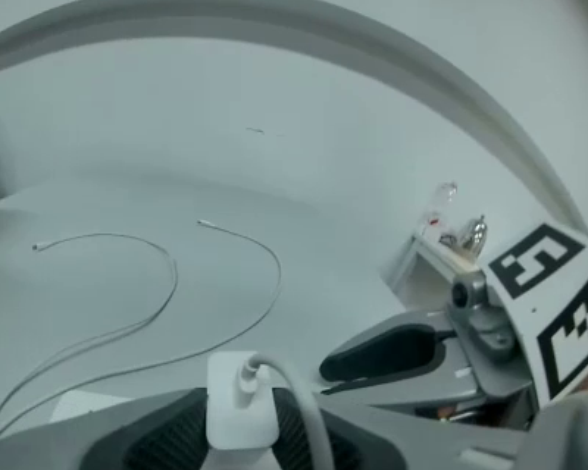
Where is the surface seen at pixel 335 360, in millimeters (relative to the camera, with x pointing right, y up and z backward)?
(40, -104, -171)

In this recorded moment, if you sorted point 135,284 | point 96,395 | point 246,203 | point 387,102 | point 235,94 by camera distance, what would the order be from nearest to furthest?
point 96,395, point 135,284, point 246,203, point 235,94, point 387,102

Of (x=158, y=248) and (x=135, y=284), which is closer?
(x=135, y=284)

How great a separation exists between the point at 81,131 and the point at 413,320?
1.341m

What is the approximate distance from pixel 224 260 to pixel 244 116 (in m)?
0.750

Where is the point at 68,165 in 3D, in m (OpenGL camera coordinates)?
(-1.081, 0.431, -0.767)

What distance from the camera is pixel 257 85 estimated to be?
0.835 metres

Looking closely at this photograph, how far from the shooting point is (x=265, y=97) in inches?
33.70

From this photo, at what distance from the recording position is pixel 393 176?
104.7 cm

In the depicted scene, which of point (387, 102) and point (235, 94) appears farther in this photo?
point (387, 102)

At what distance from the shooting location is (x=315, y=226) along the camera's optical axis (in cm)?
67.6

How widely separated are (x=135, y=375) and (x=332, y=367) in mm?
171

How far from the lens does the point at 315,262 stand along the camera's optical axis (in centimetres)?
44.4

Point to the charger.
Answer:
(241, 406)

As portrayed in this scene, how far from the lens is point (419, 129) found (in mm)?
979

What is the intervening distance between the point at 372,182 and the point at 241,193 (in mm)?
594

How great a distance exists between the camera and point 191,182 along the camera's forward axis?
79.8 centimetres

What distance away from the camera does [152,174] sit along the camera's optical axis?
2.874 ft
